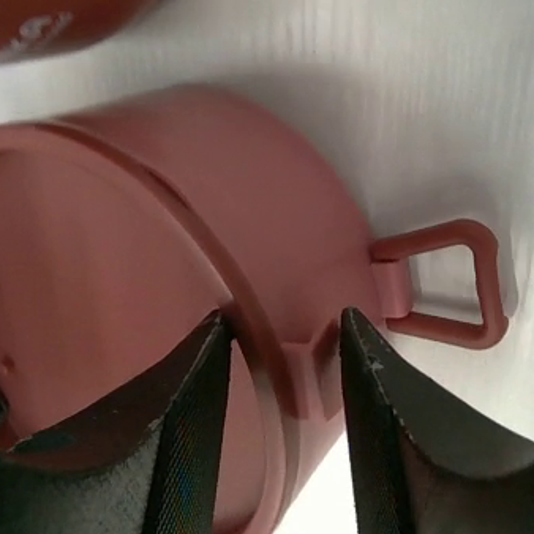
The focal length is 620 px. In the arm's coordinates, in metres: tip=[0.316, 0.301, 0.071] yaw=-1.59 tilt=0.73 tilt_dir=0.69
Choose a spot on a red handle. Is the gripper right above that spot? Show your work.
Red handle: pixel (468, 234)
Going straight down, the gripper lands at: (282, 316)
Gap right in the picture ≈ 0.031 m
Gap up in the picture ≈ 0.012 m
Picture right, in the arm's axes = (cos(yaw), sin(yaw)) = (cos(-1.59), sin(-1.59)) = (-0.019, -1.000)
Picture up, in the arm's axes = (-sin(yaw), cos(yaw)) = (1.000, -0.019)
Move = gap right × picture right + gap up × picture up = 0.031 × (-0.019, -1.000) + 0.012 × (1.000, -0.019) = (0.011, -0.031) m
Target = tip + move = (0.316, 0.301) + (0.011, -0.031) = (0.327, 0.270) m
Distance to move = √(0.011² + (-0.031)²) = 0.033 m
Lined up (within 0.02 m)? 0.033 ≥ 0.02, so no
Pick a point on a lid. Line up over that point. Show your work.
Lid: pixel (57, 266)
Going straight down, the gripper lands at: (282, 316)
Gap right in the picture ≈ -0.079 m
Gap up in the picture ≈ -0.005 m (measured parallel to the ground, though from here the point appears above the landing spot)
Picture right, in the arm's axes = (cos(yaw), sin(yaw)) = (cos(-1.59), sin(-1.59)) = (-0.019, -1.000)
Picture up, in the arm's axes = (-sin(yaw), cos(yaw)) = (1.000, -0.019)
Move = gap right × picture right + gap up × picture up = -0.079 × (-0.019, -1.000) + (-0.005) × (1.000, -0.019) = (-0.003, 0.079) m
Target = tip + move = (0.316, 0.301) + (-0.003, 0.079) = (0.313, 0.380) m
Distance to move = √((-0.003)² + 0.079²) = 0.079 m
Already lined up (within 0.02 m)? 0.079 ≥ 0.02, so no
